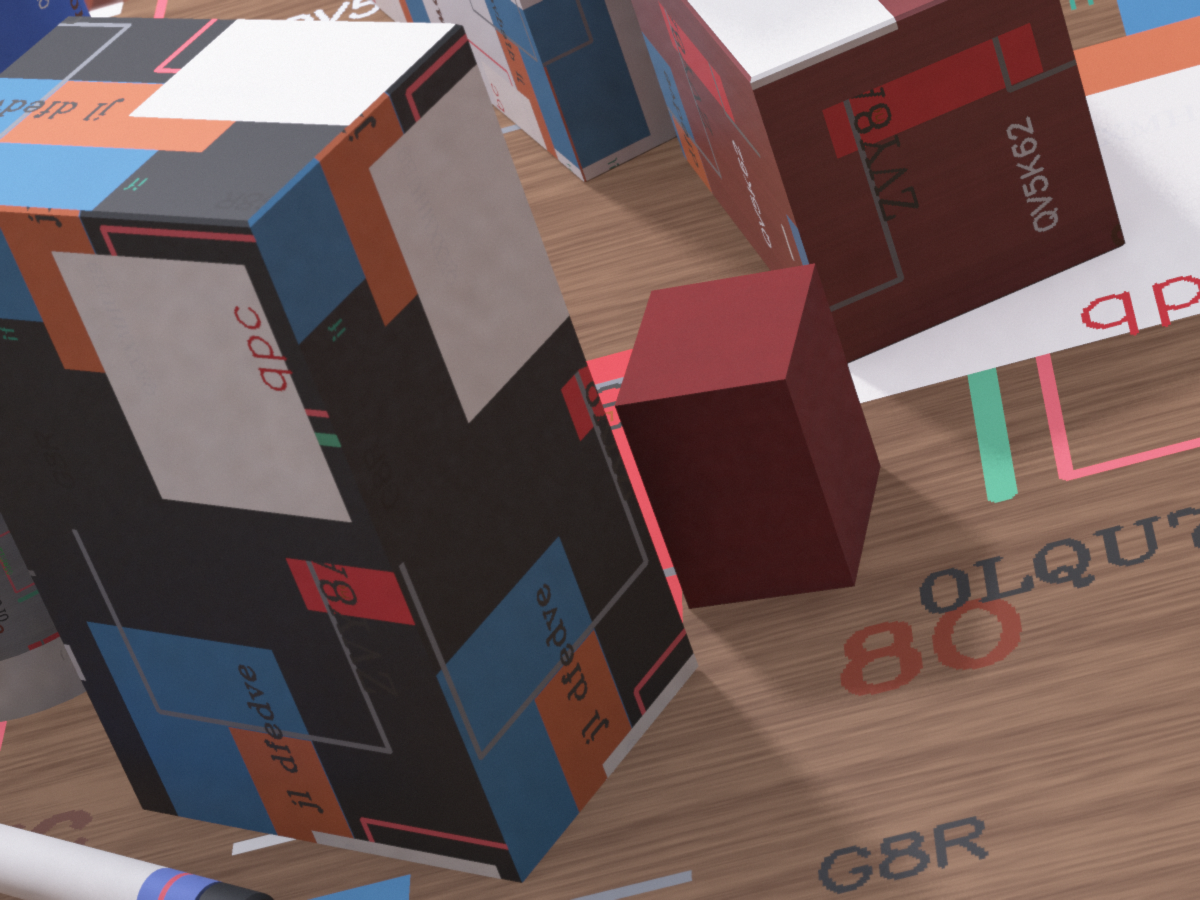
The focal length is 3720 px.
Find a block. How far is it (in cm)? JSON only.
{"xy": [750, 437], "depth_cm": 71.9}
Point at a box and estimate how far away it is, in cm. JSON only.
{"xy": [315, 440], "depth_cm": 63.9}
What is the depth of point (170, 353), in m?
0.647
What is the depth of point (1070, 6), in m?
0.910
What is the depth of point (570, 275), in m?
0.875
